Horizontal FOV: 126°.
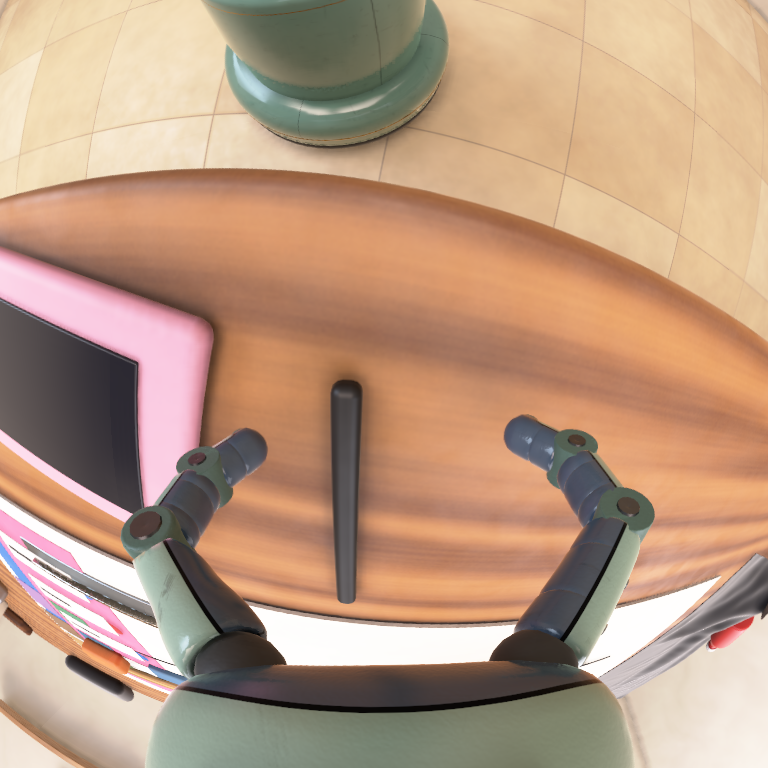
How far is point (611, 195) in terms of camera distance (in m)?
0.702

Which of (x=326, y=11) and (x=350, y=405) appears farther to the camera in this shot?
(x=326, y=11)

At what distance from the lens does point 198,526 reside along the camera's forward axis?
6.1cm

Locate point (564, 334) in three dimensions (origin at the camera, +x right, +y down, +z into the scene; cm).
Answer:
(6.5, -1.8, 11.3)

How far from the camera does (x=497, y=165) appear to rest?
69.2 centimetres

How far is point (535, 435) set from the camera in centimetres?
7.6

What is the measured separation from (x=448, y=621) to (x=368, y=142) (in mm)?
837

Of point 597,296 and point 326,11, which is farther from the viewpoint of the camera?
point 326,11

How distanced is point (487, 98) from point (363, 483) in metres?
0.904

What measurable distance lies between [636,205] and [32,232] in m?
1.145

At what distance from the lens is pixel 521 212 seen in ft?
2.432

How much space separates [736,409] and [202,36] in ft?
4.001

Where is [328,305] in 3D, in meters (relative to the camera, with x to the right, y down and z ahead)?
(-0.018, -0.025, 0.110)

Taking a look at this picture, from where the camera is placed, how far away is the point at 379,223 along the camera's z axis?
0.098 m

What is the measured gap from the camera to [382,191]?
95mm

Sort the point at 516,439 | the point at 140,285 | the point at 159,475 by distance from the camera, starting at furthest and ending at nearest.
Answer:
the point at 159,475
the point at 140,285
the point at 516,439

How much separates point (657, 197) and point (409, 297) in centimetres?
109.8

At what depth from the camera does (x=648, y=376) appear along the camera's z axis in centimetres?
12.1

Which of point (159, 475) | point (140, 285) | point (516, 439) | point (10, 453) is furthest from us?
point (10, 453)

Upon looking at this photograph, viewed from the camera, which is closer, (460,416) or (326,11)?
(460,416)

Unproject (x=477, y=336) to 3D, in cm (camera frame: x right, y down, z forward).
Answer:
(3.2, -1.6, 11.4)

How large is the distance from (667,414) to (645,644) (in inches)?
17.76

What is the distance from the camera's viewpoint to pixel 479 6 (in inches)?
19.06
